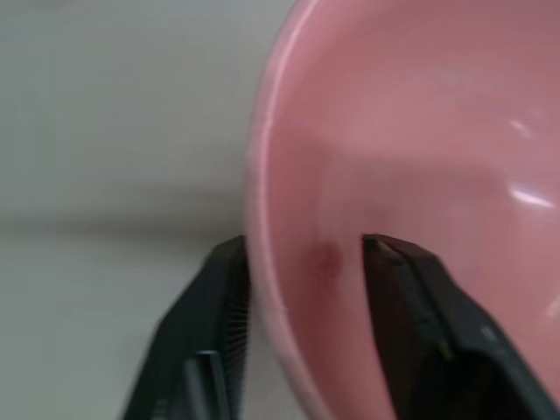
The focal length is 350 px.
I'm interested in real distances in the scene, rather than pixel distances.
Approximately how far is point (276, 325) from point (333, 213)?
0.161ft

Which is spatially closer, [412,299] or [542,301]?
[412,299]

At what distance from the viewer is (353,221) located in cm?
10.8

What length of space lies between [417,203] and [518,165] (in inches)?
1.52

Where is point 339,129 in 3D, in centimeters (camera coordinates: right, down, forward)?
(1.8, -2.3, 10.0)

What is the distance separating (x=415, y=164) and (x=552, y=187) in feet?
0.159

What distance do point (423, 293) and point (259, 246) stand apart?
0.107 feet

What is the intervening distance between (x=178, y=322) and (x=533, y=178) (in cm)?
12.3

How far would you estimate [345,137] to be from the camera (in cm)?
10.2

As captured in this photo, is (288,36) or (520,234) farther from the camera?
(520,234)

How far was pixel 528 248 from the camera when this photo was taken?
4.77 inches

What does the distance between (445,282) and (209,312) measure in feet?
0.149

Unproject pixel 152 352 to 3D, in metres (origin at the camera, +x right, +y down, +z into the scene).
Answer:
(-0.022, 0.025, 0.061)

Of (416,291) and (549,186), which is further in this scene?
(549,186)

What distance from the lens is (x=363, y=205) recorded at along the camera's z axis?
0.110 metres

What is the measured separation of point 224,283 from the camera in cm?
6.6

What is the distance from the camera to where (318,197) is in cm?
10.2

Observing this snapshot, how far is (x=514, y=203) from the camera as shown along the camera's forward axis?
0.120 metres

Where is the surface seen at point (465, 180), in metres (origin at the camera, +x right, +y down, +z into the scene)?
(0.065, -0.010, 0.118)

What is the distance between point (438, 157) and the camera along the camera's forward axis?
0.114 m

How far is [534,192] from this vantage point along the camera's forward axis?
0.118 m
